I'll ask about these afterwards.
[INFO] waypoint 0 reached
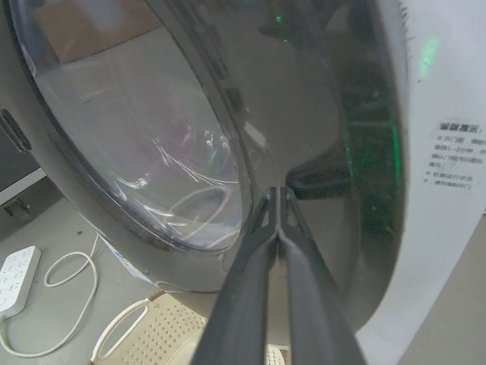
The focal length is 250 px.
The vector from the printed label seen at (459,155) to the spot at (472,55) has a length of 5.8 centimeters.
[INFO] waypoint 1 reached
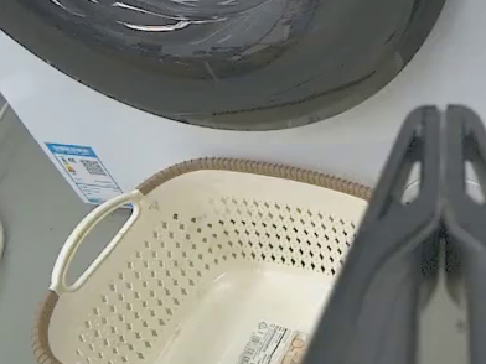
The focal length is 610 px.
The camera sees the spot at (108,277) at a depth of 65.8 centimeters.
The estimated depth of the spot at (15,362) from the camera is 78.2 centimeters.
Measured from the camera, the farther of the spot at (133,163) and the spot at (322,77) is the spot at (133,163).
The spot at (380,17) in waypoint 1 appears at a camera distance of 39.3 centimeters.
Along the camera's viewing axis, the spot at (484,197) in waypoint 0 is 14.3 centimeters out.
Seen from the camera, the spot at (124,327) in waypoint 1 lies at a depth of 67.8 centimeters.
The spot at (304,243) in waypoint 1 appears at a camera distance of 67.7 centimeters.
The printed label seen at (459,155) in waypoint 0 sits 13.7 centimeters from the camera.
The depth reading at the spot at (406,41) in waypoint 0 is 11.9 centimeters.
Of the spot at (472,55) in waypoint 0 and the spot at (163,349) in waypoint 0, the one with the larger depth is the spot at (163,349) in waypoint 0.
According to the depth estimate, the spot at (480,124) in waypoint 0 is 12.3 centimeters from the camera.
